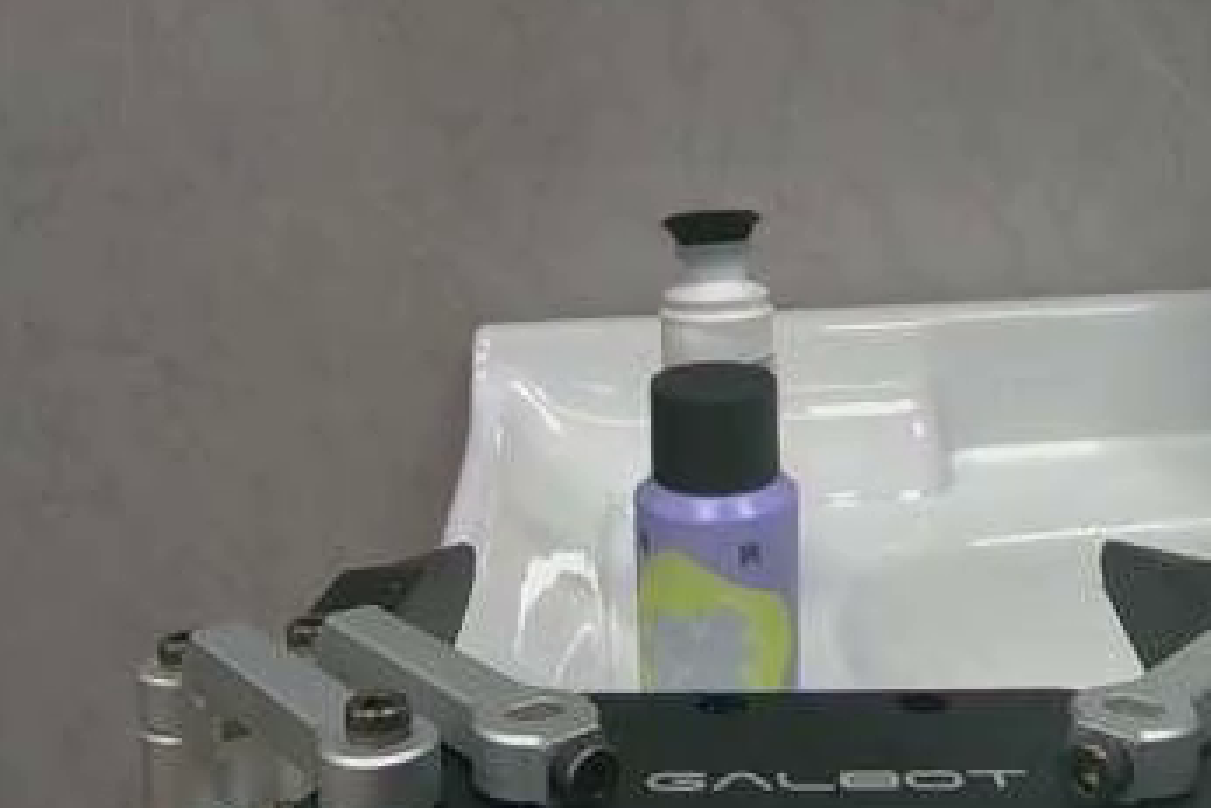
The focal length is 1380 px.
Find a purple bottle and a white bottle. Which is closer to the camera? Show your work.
Purple bottle: pixel (719, 501), depth ≈ 35.6 cm
White bottle: pixel (719, 316), depth ≈ 46.2 cm
Comparison: 35.6 < 46.2
Answer: purple bottle
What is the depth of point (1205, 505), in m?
0.612
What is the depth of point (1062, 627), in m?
0.575
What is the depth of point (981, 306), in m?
0.672
